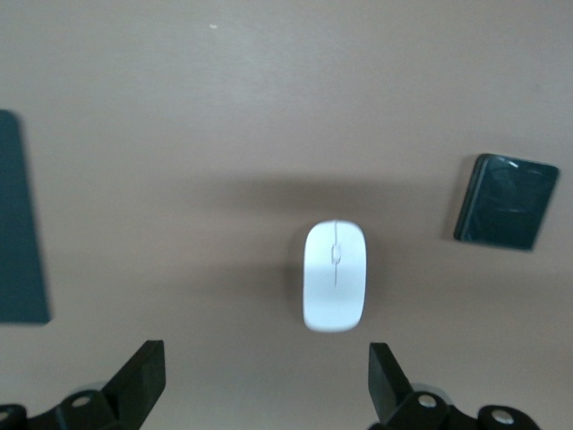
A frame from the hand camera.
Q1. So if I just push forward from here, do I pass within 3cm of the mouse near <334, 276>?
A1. No

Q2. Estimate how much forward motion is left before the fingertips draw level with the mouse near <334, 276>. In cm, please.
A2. About 16.6cm

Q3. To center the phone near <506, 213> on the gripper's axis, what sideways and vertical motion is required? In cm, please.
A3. Right by 21.4cm and up by 5.3cm

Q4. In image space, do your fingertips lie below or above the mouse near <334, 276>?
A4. Below

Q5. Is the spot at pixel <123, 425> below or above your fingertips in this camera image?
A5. Below

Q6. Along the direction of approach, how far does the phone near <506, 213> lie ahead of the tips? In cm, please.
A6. About 16.4cm

